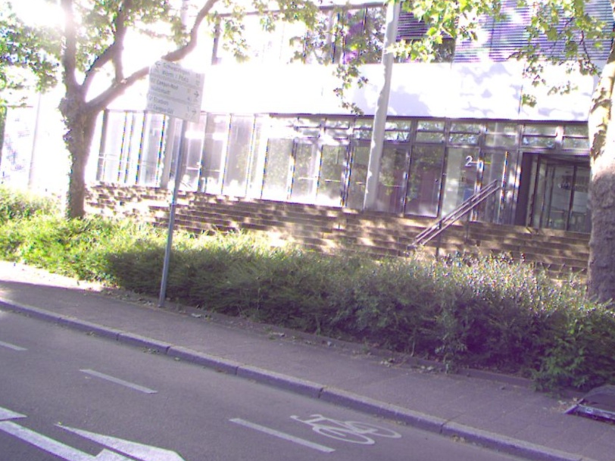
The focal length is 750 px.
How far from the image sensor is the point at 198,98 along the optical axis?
11624 mm

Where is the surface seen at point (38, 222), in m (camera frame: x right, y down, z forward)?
(-5.13, -0.14, 15.02)

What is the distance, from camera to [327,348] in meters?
9.61

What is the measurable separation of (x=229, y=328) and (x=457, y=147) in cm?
1468

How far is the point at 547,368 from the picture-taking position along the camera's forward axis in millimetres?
8104

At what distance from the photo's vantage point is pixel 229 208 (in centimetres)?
2236

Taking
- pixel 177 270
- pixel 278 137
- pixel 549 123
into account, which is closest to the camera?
pixel 177 270

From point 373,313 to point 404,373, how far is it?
3.40 feet

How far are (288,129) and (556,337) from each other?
70.8ft

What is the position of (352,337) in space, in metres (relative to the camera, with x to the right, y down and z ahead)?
(0.60, 1.36, 9.75)

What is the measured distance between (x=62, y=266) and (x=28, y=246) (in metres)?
1.29

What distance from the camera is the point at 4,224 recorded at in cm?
1554

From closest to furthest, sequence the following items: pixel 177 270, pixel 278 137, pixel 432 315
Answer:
pixel 432 315 → pixel 177 270 → pixel 278 137

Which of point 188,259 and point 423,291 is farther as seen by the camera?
point 188,259

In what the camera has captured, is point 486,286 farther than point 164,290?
No

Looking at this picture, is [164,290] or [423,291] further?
[164,290]

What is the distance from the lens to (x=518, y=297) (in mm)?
8680

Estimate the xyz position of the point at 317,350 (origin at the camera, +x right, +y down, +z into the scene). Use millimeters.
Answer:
(151, 1466, 9560)

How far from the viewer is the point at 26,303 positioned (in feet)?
36.0

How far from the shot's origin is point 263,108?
92.4 feet

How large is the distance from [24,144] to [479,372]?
3322cm

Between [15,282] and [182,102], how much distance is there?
13.8ft

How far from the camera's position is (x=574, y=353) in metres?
7.91
